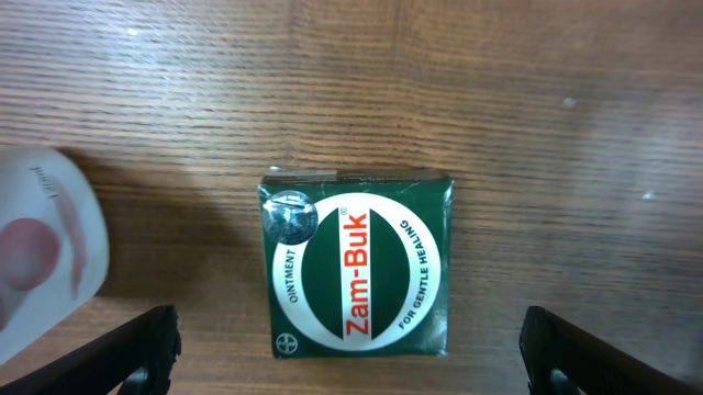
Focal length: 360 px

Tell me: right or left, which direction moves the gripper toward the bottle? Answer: Left.
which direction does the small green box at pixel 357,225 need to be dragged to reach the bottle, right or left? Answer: Left.
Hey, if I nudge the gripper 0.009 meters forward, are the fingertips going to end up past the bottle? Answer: No.
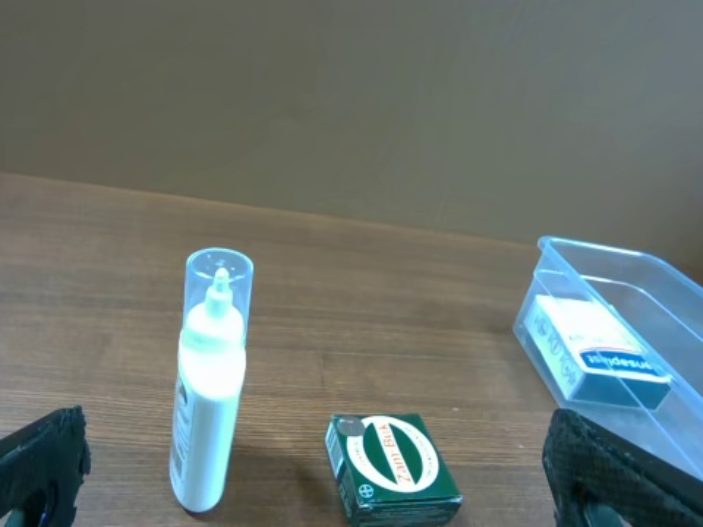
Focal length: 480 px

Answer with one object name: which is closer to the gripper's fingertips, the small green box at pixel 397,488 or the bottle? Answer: The bottle.
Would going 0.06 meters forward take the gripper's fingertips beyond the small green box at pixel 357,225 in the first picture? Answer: Yes.
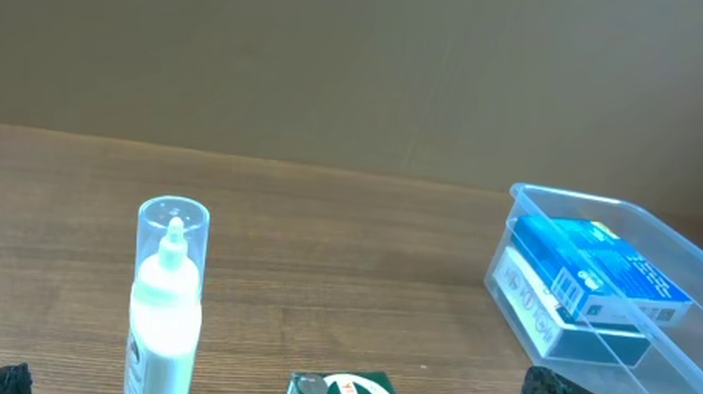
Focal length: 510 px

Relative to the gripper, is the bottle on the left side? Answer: Yes.
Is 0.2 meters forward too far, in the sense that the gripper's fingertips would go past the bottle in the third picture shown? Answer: Yes.
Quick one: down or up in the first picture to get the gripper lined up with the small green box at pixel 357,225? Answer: Up.
